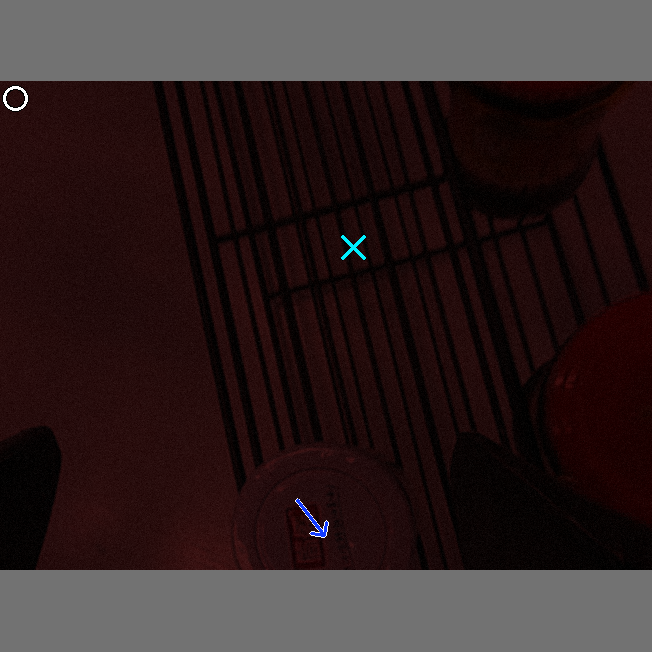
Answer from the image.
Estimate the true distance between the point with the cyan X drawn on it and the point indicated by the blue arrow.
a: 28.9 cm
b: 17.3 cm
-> a: 28.9 cm
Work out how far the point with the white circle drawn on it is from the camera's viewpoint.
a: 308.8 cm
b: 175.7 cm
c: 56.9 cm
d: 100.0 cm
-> c: 56.9 cm
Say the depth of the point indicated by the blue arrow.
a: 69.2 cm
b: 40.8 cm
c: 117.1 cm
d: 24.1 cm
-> d: 24.1 cm
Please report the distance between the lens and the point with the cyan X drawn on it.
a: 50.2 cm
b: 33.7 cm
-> a: 50.2 cm
